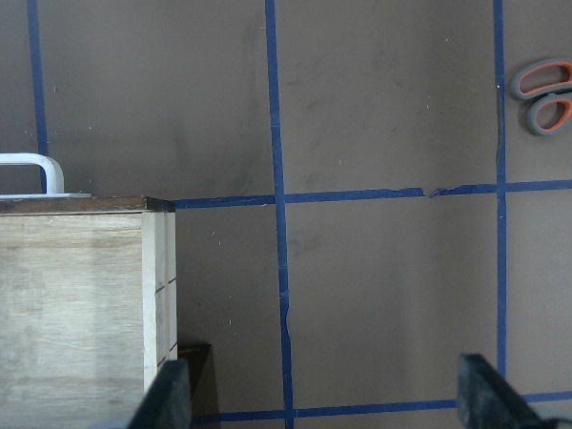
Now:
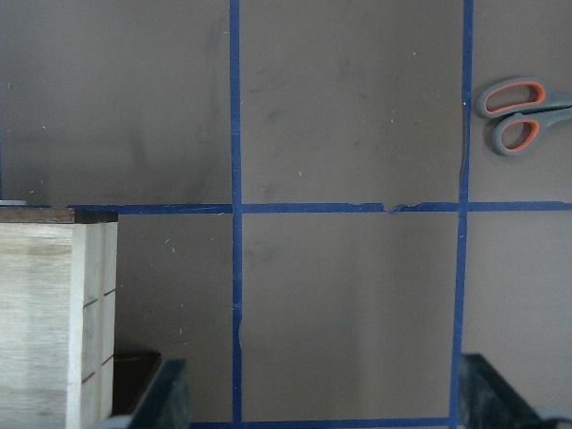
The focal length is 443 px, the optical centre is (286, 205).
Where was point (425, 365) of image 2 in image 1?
[470, 346]
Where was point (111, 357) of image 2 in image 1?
[175, 344]
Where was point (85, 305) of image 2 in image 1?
[156, 290]
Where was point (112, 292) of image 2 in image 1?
[174, 280]
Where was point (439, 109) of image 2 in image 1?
[473, 92]
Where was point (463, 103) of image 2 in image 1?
[497, 86]
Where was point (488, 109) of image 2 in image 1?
[522, 90]
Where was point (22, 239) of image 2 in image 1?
[85, 233]
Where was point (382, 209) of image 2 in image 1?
[422, 193]
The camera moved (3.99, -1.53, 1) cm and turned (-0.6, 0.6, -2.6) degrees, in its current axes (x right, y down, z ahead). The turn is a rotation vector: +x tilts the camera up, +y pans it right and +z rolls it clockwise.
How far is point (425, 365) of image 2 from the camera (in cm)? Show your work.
Same point in image 1: (470, 346)
Lens distortion: small
Corrected for the turn = (470, 346) rotated by (0.6, -0.6, 2.6) degrees = (458, 348)
Parallax in x = 458 - 425 = 33 px
Pixels from centre = 458 - 286 = 172 px
Depth = (focal length × move right - pixels from centre × move ahead) / parallax = (443 × 3.99 - 172 × 1) / 33 = (1767.57 - 172) / 33 = 1595.57 / 33 = 48.4 cm
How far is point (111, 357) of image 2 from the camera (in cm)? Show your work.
Same point in image 1: (175, 344)
Lens distortion: small
Corrected for the turn = (175, 344) rotated by (0.6, -0.6, 2.6) degrees = (164, 334)
Parallax in x = 164 - 111 = 53 px
Pixels from centre = 164 - 286 = -122 px
Depth = (focal length × move right - pixels from centre × move ahead) / parallax = (443 × 3.99 - (-122) × 1) / 53 = (1767.57 - (-122)) / 53 = 1889.57 / 53 = 35.7 cm
